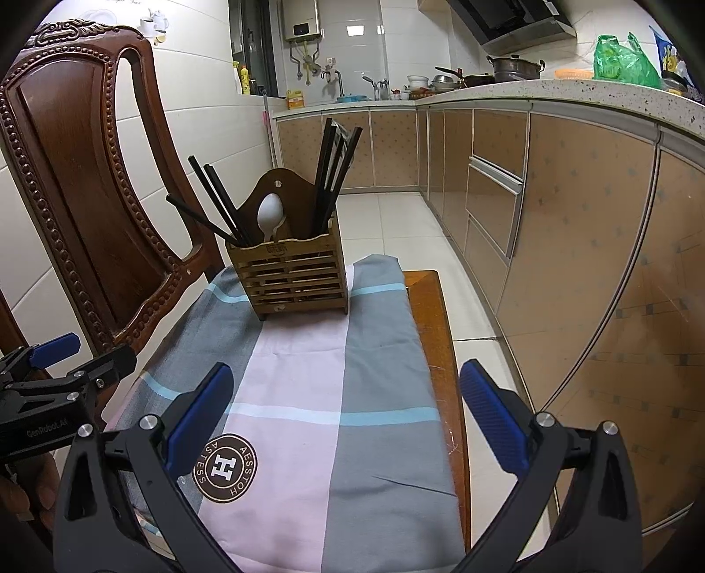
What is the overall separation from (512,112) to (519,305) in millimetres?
556

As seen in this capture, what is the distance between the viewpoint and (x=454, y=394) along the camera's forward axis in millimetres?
262

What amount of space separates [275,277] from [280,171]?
5.55 inches

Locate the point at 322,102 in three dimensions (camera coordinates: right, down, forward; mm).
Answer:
(-250, -1768, 2158)

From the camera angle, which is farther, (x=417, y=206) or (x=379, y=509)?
(x=417, y=206)

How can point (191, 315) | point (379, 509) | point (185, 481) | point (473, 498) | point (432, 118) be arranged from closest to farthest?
point (379, 509) < point (185, 481) < point (191, 315) < point (473, 498) < point (432, 118)

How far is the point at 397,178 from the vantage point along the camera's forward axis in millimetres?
2124

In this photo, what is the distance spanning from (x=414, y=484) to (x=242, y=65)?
2108mm

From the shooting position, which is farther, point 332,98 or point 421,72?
point 332,98

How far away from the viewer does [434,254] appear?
51.97 inches

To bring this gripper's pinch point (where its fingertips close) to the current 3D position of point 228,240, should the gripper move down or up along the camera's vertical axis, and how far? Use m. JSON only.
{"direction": "up", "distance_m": 0.096}

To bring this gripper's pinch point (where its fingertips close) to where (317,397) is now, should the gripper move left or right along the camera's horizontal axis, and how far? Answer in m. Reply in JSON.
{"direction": "left", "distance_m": 0.035}

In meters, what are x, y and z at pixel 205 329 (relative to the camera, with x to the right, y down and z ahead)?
(-0.233, 0.069, 0.393)

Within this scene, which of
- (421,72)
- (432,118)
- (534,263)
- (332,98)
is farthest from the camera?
(332,98)

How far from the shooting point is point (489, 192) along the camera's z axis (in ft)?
2.560

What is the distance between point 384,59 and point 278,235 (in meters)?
2.536

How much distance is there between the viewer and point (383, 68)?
73.79 inches

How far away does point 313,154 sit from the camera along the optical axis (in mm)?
2043

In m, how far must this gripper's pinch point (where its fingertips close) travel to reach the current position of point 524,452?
0.090

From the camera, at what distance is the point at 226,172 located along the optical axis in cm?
123.1

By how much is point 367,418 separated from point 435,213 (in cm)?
164.0

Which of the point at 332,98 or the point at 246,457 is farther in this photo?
the point at 332,98

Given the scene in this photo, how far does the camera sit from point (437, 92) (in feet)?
5.051

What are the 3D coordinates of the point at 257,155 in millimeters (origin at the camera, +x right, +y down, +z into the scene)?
(-608, -872, 1587)

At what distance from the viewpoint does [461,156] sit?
100.9 cm

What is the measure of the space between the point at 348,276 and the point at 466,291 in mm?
787

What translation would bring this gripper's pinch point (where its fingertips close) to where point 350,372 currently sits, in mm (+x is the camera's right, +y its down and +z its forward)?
(0, 61, 169)
